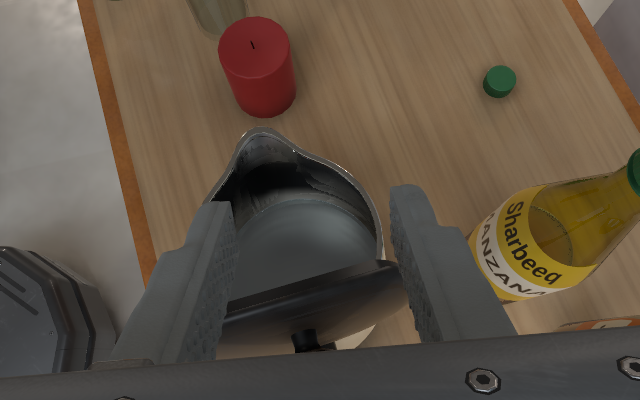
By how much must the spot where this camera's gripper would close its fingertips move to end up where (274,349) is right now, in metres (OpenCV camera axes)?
(-0.018, 0.062, 0.065)

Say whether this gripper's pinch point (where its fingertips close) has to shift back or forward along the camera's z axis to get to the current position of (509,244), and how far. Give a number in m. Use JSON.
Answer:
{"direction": "forward", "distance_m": 0.179}

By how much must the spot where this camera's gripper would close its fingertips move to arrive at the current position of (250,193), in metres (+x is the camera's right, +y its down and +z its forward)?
(-0.053, -0.012, 0.232)

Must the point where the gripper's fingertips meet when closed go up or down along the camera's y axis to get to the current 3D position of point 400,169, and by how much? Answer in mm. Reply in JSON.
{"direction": "up", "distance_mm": 39}

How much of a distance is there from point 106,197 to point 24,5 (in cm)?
75.0

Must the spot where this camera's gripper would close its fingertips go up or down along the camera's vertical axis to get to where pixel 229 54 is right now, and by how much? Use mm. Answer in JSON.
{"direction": "up", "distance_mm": 146}

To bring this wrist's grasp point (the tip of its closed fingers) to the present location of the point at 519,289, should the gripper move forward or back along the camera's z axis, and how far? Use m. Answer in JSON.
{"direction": "forward", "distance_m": 0.211}

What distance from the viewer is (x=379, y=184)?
521mm

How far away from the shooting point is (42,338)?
1068 mm

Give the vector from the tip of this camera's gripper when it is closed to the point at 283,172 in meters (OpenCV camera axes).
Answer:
(-0.025, -0.027, 0.214)

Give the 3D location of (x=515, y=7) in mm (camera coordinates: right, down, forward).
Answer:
(226, -223, 577)

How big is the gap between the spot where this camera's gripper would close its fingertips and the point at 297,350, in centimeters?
7.3

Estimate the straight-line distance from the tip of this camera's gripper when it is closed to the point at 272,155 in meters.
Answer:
0.187

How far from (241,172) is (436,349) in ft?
0.918

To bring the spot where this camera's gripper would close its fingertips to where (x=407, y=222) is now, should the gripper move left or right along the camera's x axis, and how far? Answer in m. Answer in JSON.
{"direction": "right", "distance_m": 0.026}

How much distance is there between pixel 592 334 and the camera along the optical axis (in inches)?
2.91

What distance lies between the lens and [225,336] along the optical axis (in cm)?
19.6

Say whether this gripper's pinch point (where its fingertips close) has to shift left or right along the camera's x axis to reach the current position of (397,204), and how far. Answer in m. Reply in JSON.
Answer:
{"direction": "right", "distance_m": 0.025}

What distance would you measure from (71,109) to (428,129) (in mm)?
1327

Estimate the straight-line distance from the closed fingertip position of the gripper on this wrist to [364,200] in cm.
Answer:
16.7
